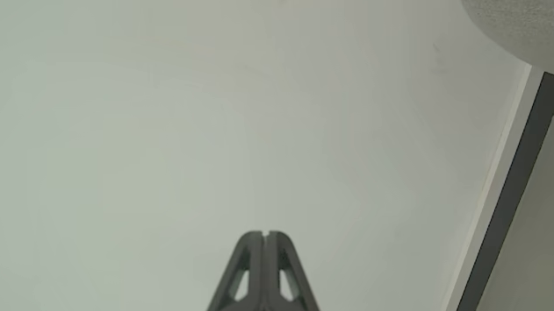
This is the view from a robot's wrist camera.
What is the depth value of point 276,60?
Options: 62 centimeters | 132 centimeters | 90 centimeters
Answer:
62 centimeters
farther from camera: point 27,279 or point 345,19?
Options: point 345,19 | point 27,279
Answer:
point 27,279
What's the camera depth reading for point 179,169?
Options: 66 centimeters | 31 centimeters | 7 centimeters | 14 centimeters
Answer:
66 centimeters
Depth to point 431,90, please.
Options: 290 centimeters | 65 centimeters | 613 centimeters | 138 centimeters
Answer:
65 centimeters
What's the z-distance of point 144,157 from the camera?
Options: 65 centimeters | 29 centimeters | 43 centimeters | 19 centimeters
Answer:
65 centimeters
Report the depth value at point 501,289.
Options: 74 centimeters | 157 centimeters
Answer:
74 centimeters
